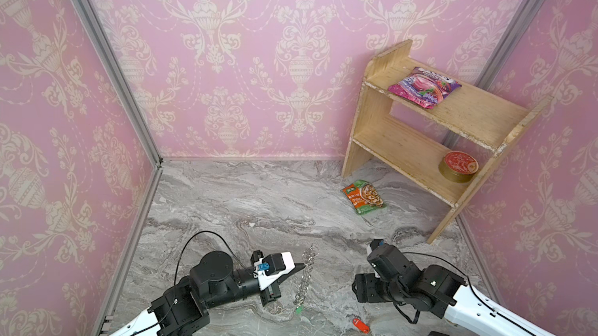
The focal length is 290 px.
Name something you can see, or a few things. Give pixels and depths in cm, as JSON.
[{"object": "green orange snack packet", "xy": [362, 195], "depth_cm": 110.3}, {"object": "red round tin", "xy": [457, 167], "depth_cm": 86.3}, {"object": "pink snack bag", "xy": [426, 88], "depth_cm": 76.1}, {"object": "wooden shelf", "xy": [438, 134], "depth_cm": 117.5}]
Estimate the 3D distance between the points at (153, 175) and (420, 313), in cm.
110.5
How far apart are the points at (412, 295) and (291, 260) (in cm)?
24.1
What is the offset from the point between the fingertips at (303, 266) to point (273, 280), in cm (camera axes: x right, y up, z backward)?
-5.9, -0.2, 9.3
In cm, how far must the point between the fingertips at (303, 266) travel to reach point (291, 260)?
11.2
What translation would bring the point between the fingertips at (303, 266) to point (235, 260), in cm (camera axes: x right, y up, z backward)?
-12.4, 4.2, 12.0
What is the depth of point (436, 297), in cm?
51.7
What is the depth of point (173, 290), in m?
0.526
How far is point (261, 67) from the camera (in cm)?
96.4
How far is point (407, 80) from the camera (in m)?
0.782
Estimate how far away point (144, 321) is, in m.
0.489
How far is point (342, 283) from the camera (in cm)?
89.4
